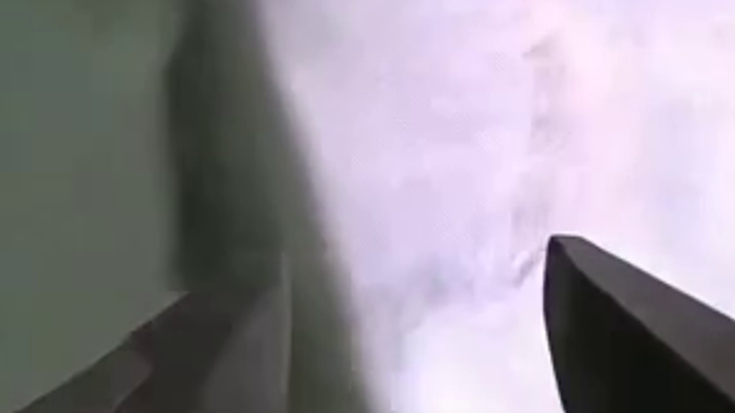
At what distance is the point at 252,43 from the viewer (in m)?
0.235

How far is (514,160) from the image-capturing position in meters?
0.247

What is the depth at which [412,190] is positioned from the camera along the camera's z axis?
9.40 inches

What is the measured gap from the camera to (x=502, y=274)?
0.789ft

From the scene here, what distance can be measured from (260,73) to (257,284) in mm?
156

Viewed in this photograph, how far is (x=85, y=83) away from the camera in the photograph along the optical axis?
0.235 meters

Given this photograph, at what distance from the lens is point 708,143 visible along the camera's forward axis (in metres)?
0.261

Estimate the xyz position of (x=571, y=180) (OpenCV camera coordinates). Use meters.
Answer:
(0.063, -0.008, 0.250)

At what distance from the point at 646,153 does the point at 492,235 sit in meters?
0.059

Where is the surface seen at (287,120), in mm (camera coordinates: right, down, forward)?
(-23, -25, 234)

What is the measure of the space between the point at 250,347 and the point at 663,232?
20.5cm

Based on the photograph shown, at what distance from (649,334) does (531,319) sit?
6.48 inches

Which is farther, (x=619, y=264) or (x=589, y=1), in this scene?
(x=589, y=1)

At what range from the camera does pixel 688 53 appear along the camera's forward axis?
26.4 centimetres

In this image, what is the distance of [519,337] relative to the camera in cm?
24.0

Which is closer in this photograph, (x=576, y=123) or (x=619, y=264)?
(x=619, y=264)

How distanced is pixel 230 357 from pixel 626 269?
0.151ft

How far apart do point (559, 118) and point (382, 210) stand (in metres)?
0.064

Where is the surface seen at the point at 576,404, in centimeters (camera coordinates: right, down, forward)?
(2.6, 2.4, 10.3)

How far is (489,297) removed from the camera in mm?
239

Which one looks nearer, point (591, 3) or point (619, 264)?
point (619, 264)
